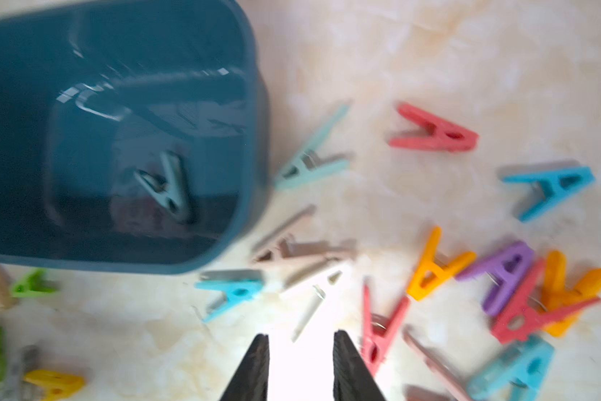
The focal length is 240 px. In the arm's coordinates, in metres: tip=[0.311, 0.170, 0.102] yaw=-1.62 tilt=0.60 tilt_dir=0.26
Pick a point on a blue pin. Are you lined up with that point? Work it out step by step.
Blue pin: pixel (303, 169)
Where the gripper would land if lowered vertically: (328, 295)
Offset right in the image ≈ -0.017 m
Offset up in the image ≈ 0.089 m
Image right, in the arm's axes = (cos(yaw), sin(yaw)) = (cos(-1.62), sin(-1.62)) = (-0.049, -0.999)
Image up, in the arm's axes = (-sin(yaw), cos(yaw)) = (0.999, -0.049)
Move = offset right * image right + offset up * image up = -0.017 * (-0.049, -0.999) + 0.089 * (0.999, -0.049) = (0.090, 0.013) m
New position = tip + move = (0.311, 0.170) + (0.090, 0.013) = (0.401, 0.183) m
Length of the move = sqrt(0.090^2 + 0.013^2) = 0.091 m
Lined up (within 0.02 m)? 0.091 >= 0.02, so no
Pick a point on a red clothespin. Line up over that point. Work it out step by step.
Red clothespin: pixel (450, 137)
Where the gripper would land if lowered vertically: (328, 295)
Offset right in the image ≈ 0.088 m
Offset up in the image ≈ 0.108 m
Image right, in the arm's axes = (cos(yaw), sin(yaw)) = (cos(-1.62), sin(-1.62)) = (-0.049, -0.999)
Image up, in the arm's axes = (-sin(yaw), cos(yaw)) = (0.999, -0.049)
Move = offset right * image right + offset up * image up = 0.088 * (-0.049, -0.999) + 0.108 * (0.999, -0.049) = (0.104, -0.093) m
New position = tip + move = (0.311, 0.170) + (0.104, -0.093) = (0.415, 0.077) m
Length of the move = sqrt(0.104^2 + (-0.093)^2) = 0.140 m
Already lined up (within 0.02 m)? 0.140 >= 0.02, so no
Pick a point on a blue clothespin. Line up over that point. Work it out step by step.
Blue clothespin: pixel (519, 367)
Where the gripper would land if lowered vertically: (328, 295)
Offset right in the image ≈ 0.123 m
Offset up in the image ≈ -0.034 m
Image right, in the arm's axes = (cos(yaw), sin(yaw)) = (cos(-1.62), sin(-1.62)) = (-0.049, -0.999)
Image up, in the arm's axes = (-sin(yaw), cos(yaw)) = (0.999, -0.049)
Move = offset right * image right + offset up * image up = 0.123 * (-0.049, -0.999) + (-0.034) * (0.999, -0.049) = (-0.040, -0.121) m
New position = tip + move = (0.311, 0.170) + (-0.040, -0.121) = (0.271, 0.049) m
Length of the move = sqrt((-0.040)^2 + (-0.121)^2) = 0.127 m
Already lined up (within 0.02 m)? 0.127 >= 0.02, so no
